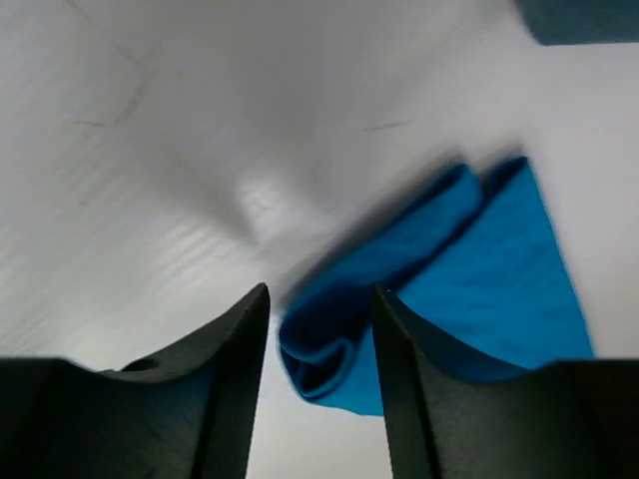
Can you tell how far the spot at pixel <521, 338> is from the camera? Use a full sentence. Answer: The z-distance from the camera to the spot at pixel <521, 338> is 24.3 cm.
Can you tell how far the spot at pixel <156, 61> is from the camera? Use a full sentence. Answer: The spot at pixel <156, 61> has a depth from the camera of 11.1 cm.
The spot at pixel <420, 352> is it farther from camera than the spot at pixel <214, 63>? Answer: no
distance camera the spot at pixel <388, 313>
Use a full sentence. Answer: The z-distance from the camera to the spot at pixel <388, 313> is 10.9 cm.
Checking: how far is the spot at pixel <464, 93> from my camera right now? Use a full sentence. Answer: The estimated depth of the spot at pixel <464, 93> from the camera is 14.1 cm.
In this photo, does the spot at pixel <471, 133> lie less than 30 cm from the point the shot was taken from? Answer: yes
